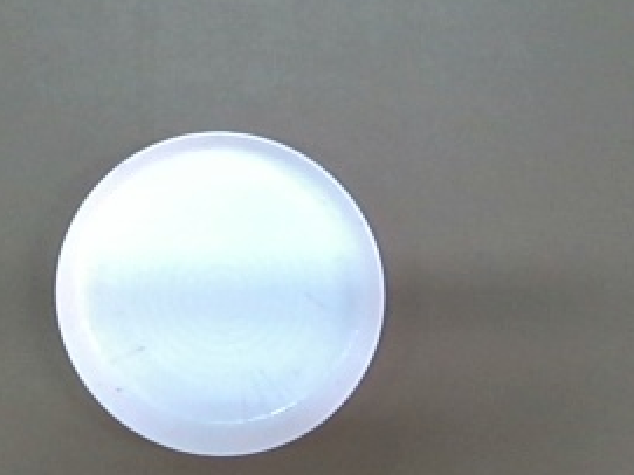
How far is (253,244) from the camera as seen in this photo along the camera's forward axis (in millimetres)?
521

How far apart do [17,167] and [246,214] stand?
0.13 meters

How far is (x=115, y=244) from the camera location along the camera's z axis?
0.52 meters

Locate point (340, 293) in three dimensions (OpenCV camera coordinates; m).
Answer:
(0.013, 0.033, 0.525)

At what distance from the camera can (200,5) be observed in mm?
508

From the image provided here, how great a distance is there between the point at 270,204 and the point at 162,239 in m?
0.07

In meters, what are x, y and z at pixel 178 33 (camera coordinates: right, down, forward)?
(-0.077, -0.112, 0.509)

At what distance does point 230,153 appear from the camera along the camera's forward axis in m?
0.51

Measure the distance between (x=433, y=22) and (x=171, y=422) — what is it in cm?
27.1

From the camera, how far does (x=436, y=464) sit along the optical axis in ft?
1.77

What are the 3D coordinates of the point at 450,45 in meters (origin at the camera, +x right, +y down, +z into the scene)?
(0.072, -0.105, 0.516)

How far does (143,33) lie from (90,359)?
18.7 centimetres

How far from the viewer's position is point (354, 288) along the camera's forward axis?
1.713 ft

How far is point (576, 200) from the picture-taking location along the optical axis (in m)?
0.53

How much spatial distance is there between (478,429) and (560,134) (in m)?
0.18

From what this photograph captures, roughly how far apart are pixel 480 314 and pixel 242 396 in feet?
0.48

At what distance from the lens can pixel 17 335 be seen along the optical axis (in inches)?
20.60

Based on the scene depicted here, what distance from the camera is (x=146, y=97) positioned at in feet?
1.68
